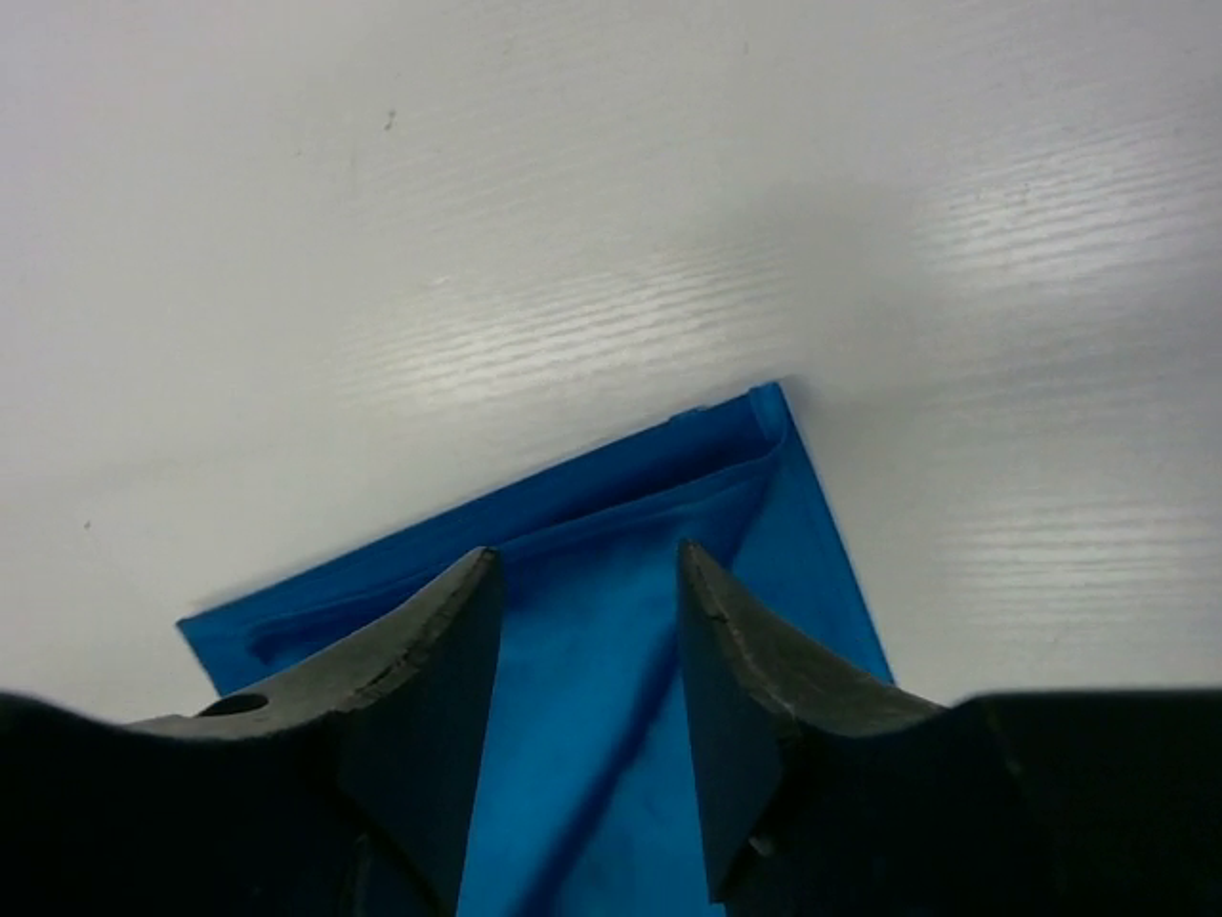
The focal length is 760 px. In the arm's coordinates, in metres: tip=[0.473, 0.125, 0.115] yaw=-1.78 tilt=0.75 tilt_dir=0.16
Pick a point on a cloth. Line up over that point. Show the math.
Cloth: at (583, 822)
Going straight down, the gripper lands at: (685, 479)
Offset right in the picture ≈ -0.037 m
Offset up in the picture ≈ -0.126 m
Picture right, in the arm's axes = (cos(yaw), sin(yaw)) = (cos(-1.78), sin(-1.78)) = (-0.208, -0.978)
Picture up, in the arm's axes = (-sin(yaw), cos(yaw)) = (0.978, -0.208)
Move = offset right × picture right + offset up × picture up = -0.037 × (-0.208, -0.978) + (-0.126) × (0.978, -0.208) = (-0.116, 0.062) m
Goal = tip + move = (0.473, 0.125) + (-0.116, 0.062) = (0.357, 0.187) m
Length of the move = √((-0.116)² + 0.062²) = 0.132 m
Lined up before the move (within 0.02 m)? 0.132 ≥ 0.02, so no
